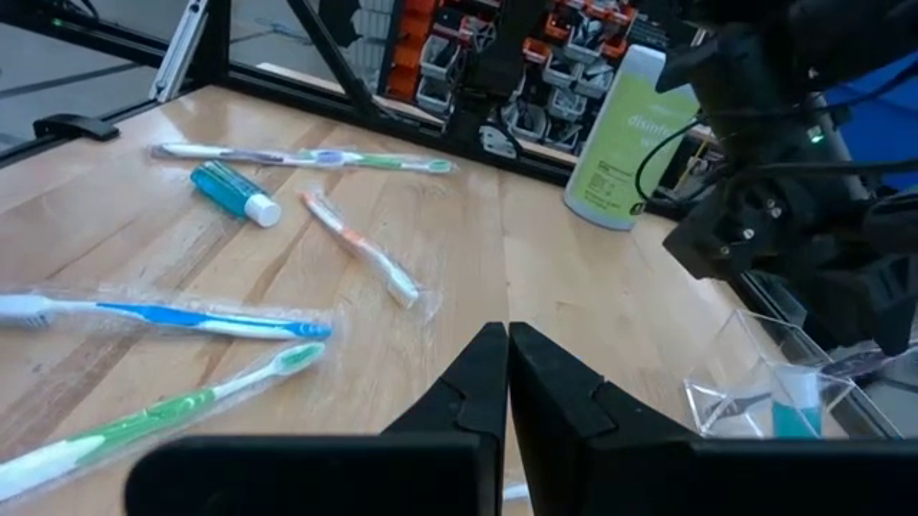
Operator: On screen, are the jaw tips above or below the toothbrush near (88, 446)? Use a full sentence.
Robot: The jaw tips appear above the toothbrush near (88, 446) in the frame.
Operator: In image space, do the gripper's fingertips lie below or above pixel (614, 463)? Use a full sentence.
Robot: In the photo, the gripper's fingertips are above pixel (614, 463).
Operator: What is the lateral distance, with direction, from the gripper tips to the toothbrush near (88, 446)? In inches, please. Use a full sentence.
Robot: Laterally, the toothbrush near (88, 446) lies away from the gripper tips by 7.0 in to the left.
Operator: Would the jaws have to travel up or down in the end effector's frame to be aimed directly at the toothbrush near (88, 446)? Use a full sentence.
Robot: In the gripper's own frame, pointing straight at the toothbrush near (88, 446) requires the gripper to move down.
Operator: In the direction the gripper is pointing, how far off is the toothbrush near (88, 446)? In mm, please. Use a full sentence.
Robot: The toothbrush near (88, 446) lies ahead of the gripper tips, along the gripper axis, by 67 mm.
